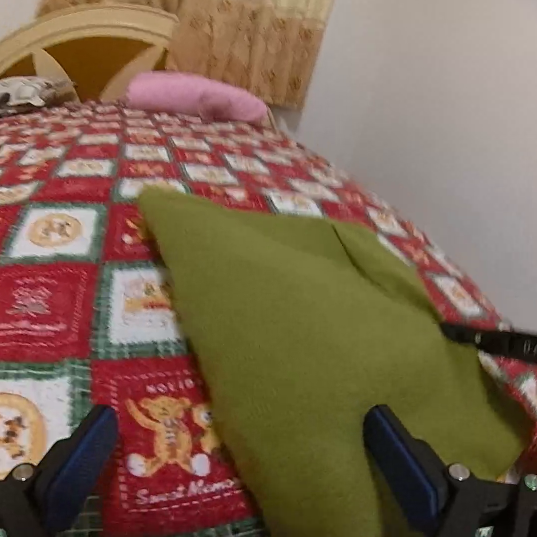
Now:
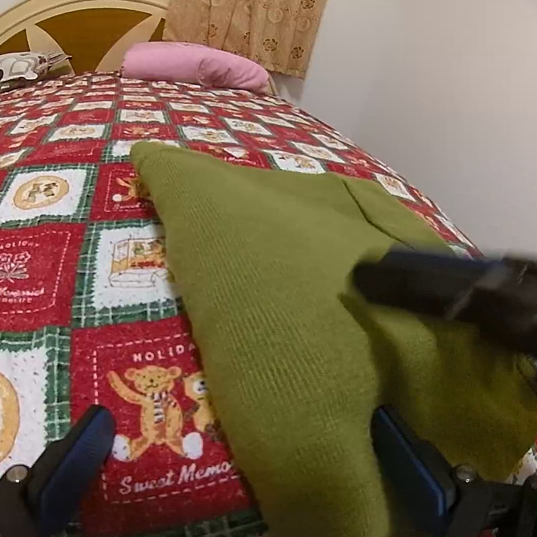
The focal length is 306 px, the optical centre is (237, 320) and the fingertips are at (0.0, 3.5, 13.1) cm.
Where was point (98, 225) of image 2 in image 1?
[111, 265]
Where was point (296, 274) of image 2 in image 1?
[289, 314]
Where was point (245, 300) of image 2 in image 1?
[244, 337]
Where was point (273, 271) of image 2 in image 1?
[269, 312]
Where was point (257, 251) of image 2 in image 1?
[255, 293]
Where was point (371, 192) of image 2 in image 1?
[359, 236]
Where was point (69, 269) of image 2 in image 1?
[86, 306]
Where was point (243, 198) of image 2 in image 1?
[246, 249]
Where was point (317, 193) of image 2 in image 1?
[309, 239]
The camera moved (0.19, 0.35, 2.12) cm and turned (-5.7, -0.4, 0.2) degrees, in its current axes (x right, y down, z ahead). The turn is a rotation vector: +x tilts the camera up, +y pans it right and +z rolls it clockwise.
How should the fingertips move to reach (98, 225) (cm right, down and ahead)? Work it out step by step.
In image 1: (111, 265)
Lens distortion: too large to triangulate
Depth by eye ≈ 18.5 cm
Right of the camera ≈ -9.4 cm
Down from the camera ≈ -6.5 cm
Offset = (right, down, depth) - fingertips = (-9.4, -6.5, 18.5) - (0.0, 3.5, 13.1) = (-9.4, -10.0, 5.4) cm
Between the fingers? no
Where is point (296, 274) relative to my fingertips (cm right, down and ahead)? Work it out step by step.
In image 1: (289, 314)
Lens distortion: too large to triangulate
Depth by eye ≈ 11.9 cm
Right of the camera = (x - centre x) × depth / focal length = (296 - 237) × 11.9 / 306 = 2.3 cm
Down from the camera = (y - centre y) × depth / focal length = (274 - 320) × 11.9 / 306 = -1.8 cm
Offset = (right, down, depth) - fingertips = (2.3, -1.8, 11.9) - (0.0, 3.5, 13.1) = (2.3, -5.3, -1.2) cm
Between the fingers? no
